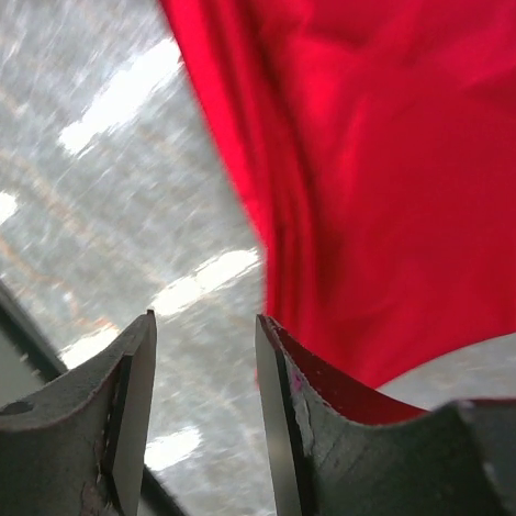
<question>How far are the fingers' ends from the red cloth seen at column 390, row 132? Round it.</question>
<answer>~11 cm</answer>
